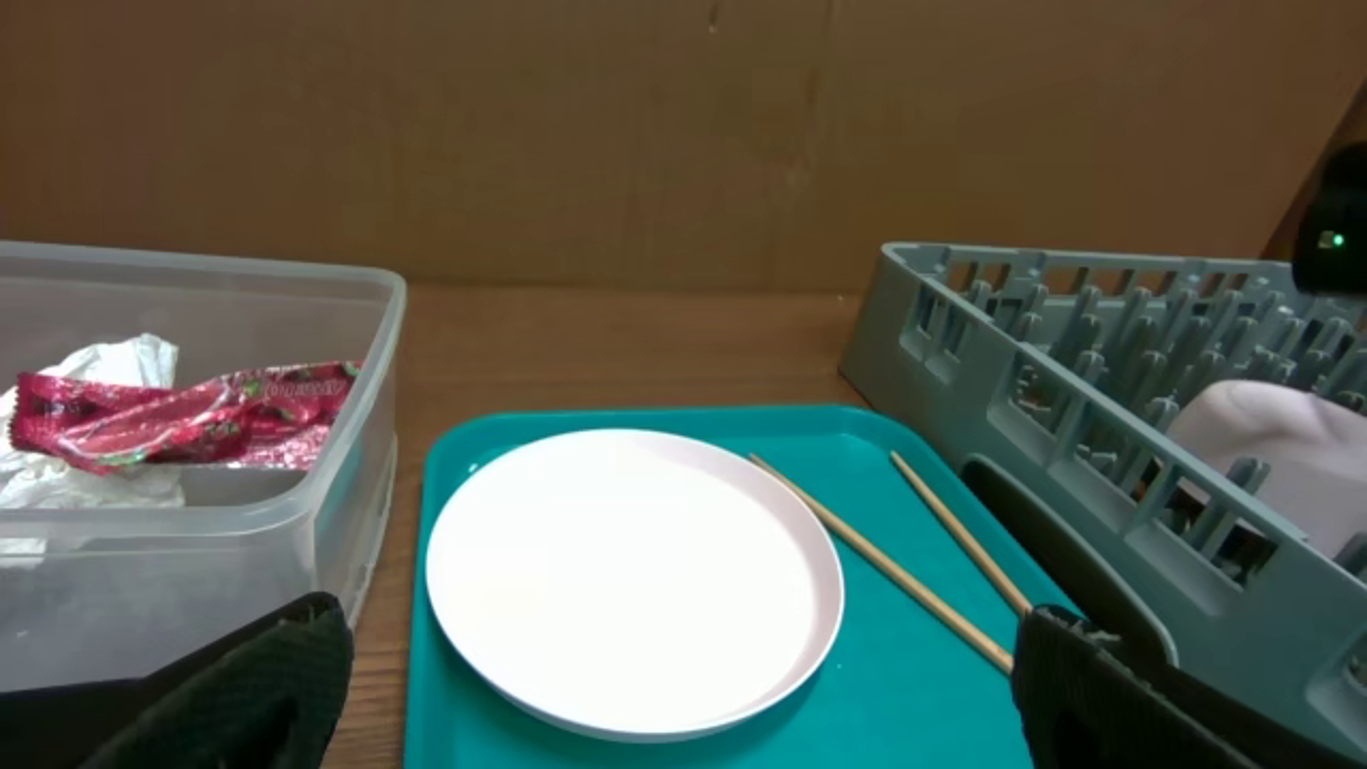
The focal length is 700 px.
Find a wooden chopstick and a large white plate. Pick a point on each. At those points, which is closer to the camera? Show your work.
Wooden chopstick: at (876, 556), depth ≈ 36.1 cm
Large white plate: at (637, 584), depth ≈ 32.2 cm
Comparison: 32.2 < 36.1
Answer: large white plate
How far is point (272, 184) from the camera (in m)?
0.525
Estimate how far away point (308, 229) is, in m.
0.548
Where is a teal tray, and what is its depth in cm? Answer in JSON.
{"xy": [904, 703], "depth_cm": 29.1}
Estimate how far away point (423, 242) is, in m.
0.575
